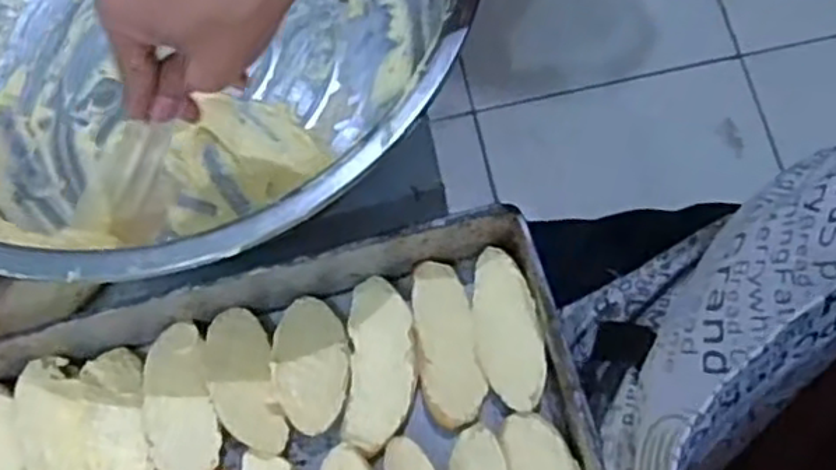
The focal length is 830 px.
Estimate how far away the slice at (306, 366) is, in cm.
48.8
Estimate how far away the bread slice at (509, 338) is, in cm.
49.5
